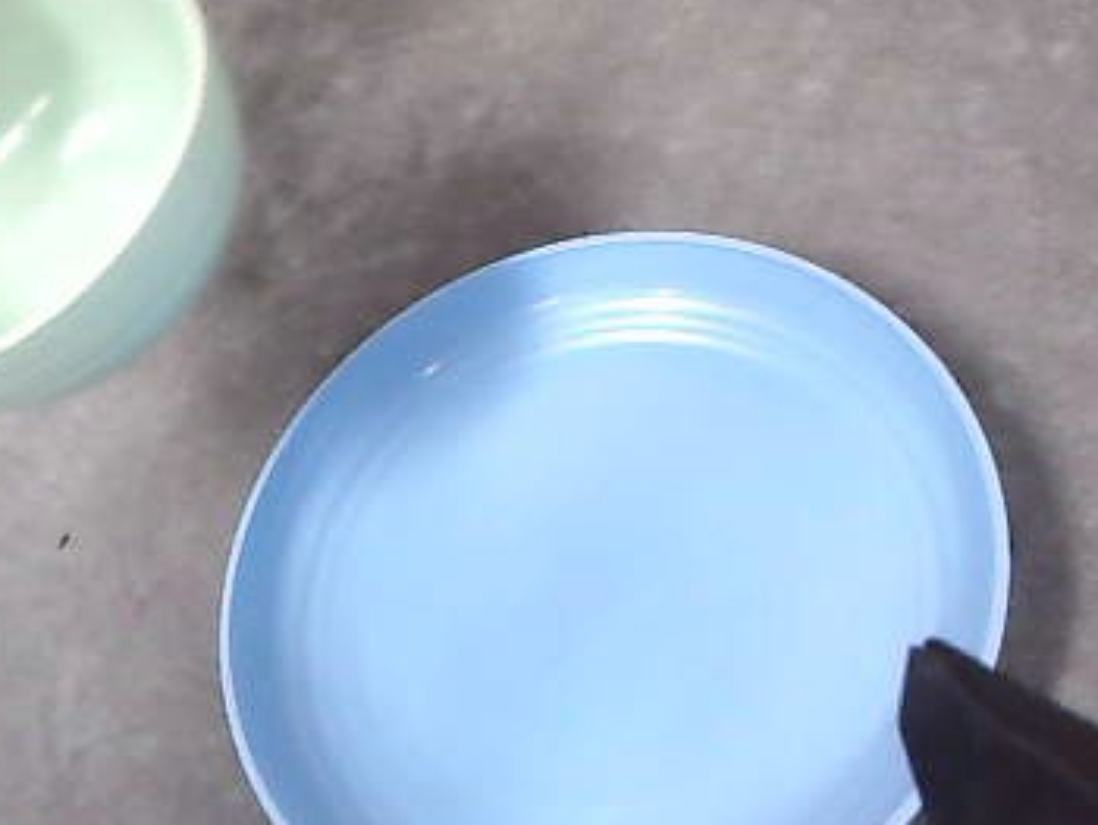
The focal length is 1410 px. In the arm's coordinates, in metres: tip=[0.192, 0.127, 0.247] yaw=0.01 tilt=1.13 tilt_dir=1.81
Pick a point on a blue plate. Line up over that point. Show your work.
Blue plate: at (597, 556)
Going straight down, the gripper lands: below the picture
Offset right in the picture ≈ -0.036 m
Offset up in the picture ≈ 0.143 m
Picture right, in the arm's axes = (cos(yaw), sin(yaw)) = (cos(0.01), sin(0.01)) = (1.000, 0.010)
Picture up, in the arm's axes = (-sin(yaw), cos(yaw)) = (-0.010, 1.000)
Move = offset right × picture right + offset up × picture up = -0.036 × (1.000, 0.010) + 0.143 × (-0.010, 1.000) = (-0.037, 0.143) m
Target = tip + move = (0.192, 0.127) + (-0.037, 0.143) = (0.155, 0.270) m
Distance to move = √((-0.037)² + 0.143²) = 0.148 m
Lined up to begin with (within 0.02 m)? 0.148 ≥ 0.02, so no
